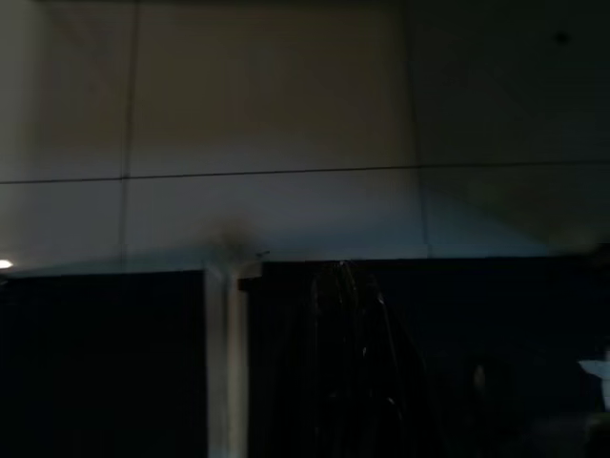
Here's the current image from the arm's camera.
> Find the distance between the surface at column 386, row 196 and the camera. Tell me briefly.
The range from the camera to the surface at column 386, row 196 is 738 millimeters.
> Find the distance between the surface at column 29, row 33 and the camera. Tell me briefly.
The range from the camera to the surface at column 29, row 33 is 820 millimeters.
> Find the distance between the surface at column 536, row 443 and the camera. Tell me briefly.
The range from the camera to the surface at column 536, row 443 is 570 millimeters.
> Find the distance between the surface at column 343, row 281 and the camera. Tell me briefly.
The range from the camera to the surface at column 343, row 281 is 96 millimeters.
